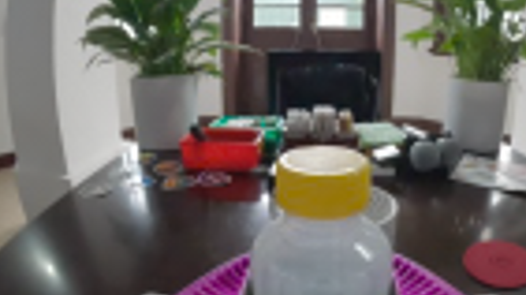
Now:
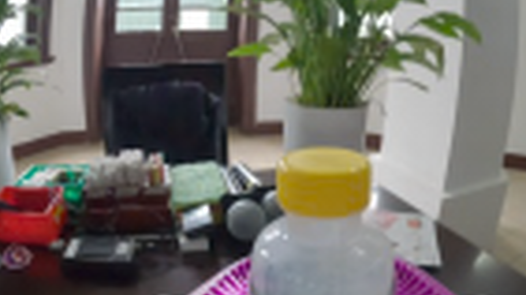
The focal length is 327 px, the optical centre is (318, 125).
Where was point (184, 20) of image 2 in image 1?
[322, 17]
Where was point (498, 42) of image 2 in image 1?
out of view
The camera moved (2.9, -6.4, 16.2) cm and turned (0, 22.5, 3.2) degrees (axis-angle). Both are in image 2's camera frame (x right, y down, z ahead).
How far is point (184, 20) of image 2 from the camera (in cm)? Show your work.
In image 1: (322, 17)
Lens distortion: too large to triangulate
Depth ≈ 321.6 cm
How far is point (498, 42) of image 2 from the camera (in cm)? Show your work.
In image 1: out of view, so can't triangulate
Depth ≈ 118.0 cm
